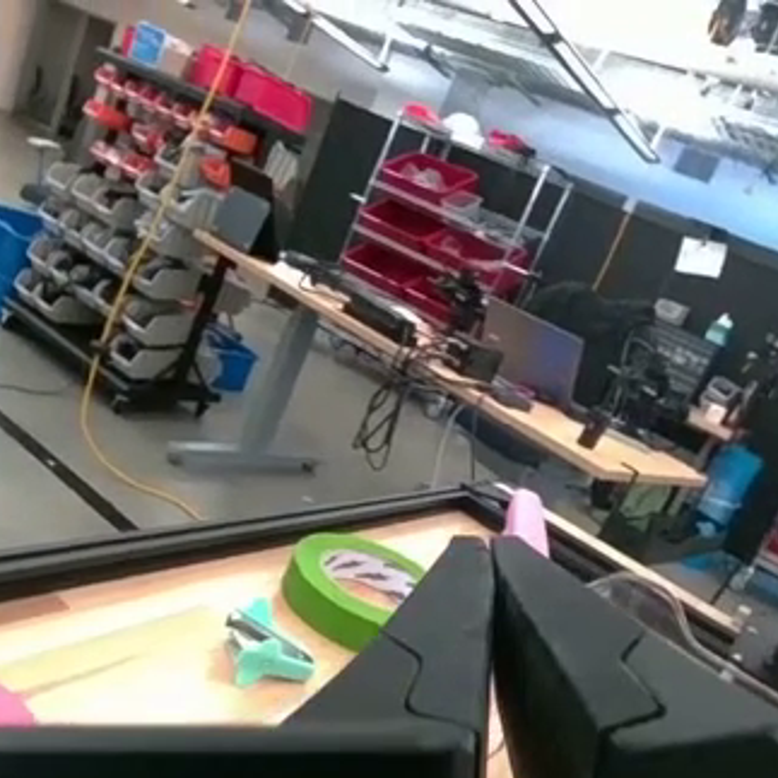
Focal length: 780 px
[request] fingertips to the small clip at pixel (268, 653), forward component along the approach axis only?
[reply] 262 millimeters
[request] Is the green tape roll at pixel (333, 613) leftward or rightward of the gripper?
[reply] Left
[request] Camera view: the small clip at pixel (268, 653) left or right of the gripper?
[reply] Left
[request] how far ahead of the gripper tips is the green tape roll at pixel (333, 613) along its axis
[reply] 331 millimeters
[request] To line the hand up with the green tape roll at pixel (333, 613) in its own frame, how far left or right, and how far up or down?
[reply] 68 millimeters to the left / 216 millimeters down
